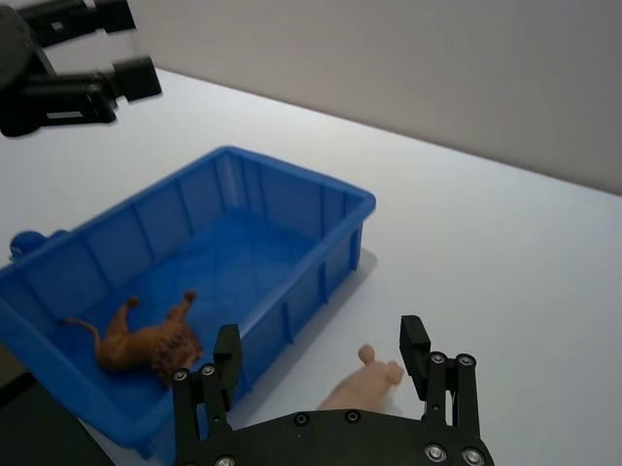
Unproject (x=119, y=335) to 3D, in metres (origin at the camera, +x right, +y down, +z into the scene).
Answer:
(-0.132, 0.071, 0.265)

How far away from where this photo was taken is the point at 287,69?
0.623 meters

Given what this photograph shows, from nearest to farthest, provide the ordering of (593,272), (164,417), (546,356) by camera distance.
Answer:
(164,417) → (546,356) → (593,272)

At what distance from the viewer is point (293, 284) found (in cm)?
24.7

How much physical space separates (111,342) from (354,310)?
18.2cm

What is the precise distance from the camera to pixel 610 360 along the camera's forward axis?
27.3 centimetres

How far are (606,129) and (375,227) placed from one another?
27.1 centimetres

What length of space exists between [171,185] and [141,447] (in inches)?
8.93

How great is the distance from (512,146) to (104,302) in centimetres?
48.3

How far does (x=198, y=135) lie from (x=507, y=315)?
0.474m

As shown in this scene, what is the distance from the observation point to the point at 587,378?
10.41 inches

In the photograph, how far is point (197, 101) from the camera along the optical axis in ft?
2.201

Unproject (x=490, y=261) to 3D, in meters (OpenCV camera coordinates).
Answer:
(0.168, 0.026, 0.353)

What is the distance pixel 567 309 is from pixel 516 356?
0.072 metres

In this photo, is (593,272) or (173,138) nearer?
(593,272)

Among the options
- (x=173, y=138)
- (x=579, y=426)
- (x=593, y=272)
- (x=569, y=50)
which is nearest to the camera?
(x=579, y=426)

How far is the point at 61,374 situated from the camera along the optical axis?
199mm

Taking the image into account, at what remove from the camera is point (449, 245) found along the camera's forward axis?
372mm

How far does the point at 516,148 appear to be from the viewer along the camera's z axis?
473 millimetres

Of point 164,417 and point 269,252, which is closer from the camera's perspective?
point 164,417

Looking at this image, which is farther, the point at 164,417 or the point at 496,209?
the point at 496,209

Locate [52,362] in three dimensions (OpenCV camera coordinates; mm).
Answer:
(-138, 70, 204)

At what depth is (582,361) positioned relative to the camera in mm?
274
